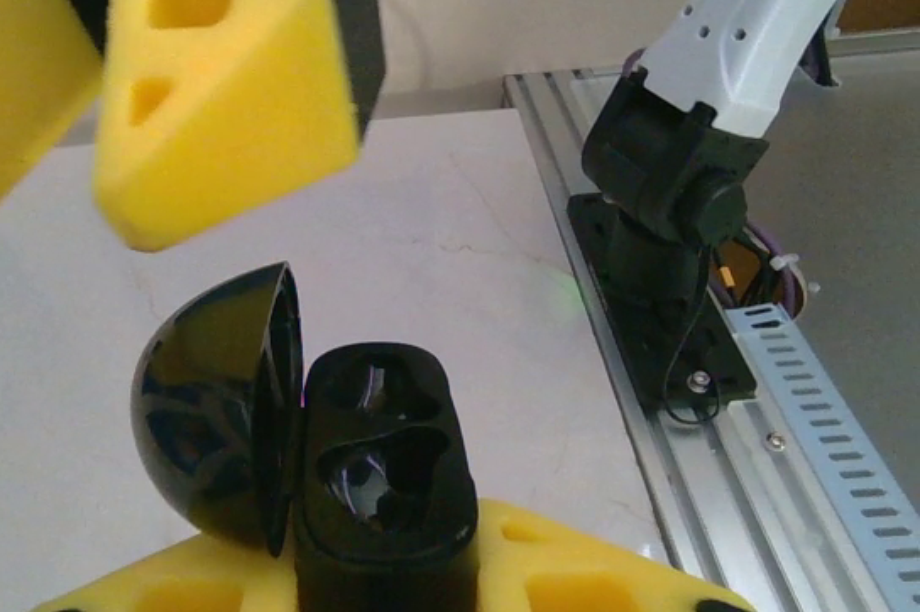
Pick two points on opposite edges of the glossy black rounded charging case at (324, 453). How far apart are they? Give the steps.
Real size ≈ 4.5 cm
Edge pixels: (183, 307), (474, 608)
Size in the image = √((474 - 183)² + (608 - 307)²) = 419 px
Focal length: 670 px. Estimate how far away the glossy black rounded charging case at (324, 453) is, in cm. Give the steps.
Depth = focal length · real size / size in the image = 670 · 4.5 / 419 = 7.2 cm
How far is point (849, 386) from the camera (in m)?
0.40
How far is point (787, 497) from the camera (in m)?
0.35
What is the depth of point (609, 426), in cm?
39.3
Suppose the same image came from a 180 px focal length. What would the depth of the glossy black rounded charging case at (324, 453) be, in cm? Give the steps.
Depth = focal length · real size / size in the image = 180 · 4.5 / 419 = 1.9 cm
